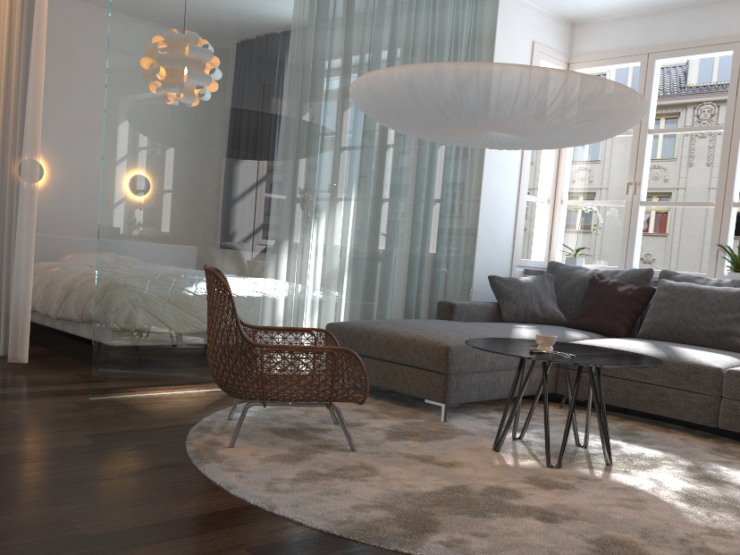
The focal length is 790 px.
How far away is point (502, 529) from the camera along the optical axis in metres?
2.40

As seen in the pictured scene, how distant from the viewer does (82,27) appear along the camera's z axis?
7071 mm

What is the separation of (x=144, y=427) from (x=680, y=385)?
2673mm

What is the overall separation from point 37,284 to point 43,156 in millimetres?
2099

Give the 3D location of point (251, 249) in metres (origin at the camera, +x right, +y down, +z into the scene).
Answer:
(-0.66, -0.15, 4.47)

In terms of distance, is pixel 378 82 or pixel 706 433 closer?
pixel 378 82

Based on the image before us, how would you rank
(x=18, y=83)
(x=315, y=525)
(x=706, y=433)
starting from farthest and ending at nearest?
(x=18, y=83) → (x=706, y=433) → (x=315, y=525)

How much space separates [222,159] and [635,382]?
254 centimetres

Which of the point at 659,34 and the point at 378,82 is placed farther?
the point at 659,34

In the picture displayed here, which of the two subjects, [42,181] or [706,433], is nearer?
[706,433]

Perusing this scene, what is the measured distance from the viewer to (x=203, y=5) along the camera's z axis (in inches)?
164

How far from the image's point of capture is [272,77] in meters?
4.48

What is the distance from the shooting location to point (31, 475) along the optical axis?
261 cm

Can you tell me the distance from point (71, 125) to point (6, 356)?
302 centimetres

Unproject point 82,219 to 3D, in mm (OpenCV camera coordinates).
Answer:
(-2569, -515, 7178)

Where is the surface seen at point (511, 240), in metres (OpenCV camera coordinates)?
(1.10, -0.28, 6.12)

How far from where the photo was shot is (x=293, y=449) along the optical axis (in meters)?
3.17

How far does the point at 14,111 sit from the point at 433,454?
3139mm

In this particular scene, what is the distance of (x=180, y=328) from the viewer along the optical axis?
13.8 ft

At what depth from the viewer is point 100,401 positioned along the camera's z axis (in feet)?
12.6

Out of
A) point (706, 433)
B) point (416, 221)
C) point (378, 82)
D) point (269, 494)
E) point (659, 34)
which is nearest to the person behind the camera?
point (269, 494)

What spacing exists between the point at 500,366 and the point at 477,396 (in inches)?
9.1

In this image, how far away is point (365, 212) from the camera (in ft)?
16.5
